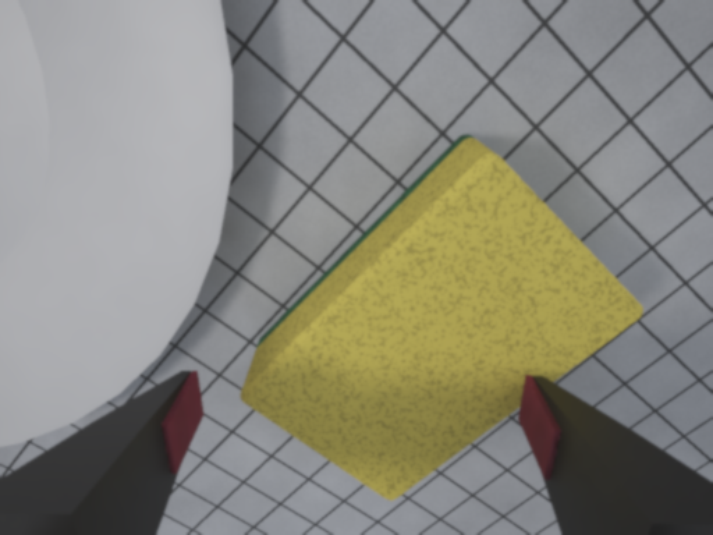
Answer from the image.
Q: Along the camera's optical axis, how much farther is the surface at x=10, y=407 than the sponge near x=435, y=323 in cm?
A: 3.5
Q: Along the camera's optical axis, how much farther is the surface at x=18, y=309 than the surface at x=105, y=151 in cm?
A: 2.2
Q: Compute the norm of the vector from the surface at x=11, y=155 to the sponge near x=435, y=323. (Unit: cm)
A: 13.1
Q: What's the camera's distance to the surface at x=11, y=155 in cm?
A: 13.9
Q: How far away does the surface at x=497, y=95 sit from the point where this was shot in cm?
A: 13.6
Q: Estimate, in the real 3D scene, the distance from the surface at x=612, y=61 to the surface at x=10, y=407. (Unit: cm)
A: 21.9
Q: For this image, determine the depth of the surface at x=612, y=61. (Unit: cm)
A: 13.2
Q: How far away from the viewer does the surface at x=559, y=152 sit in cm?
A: 14.2
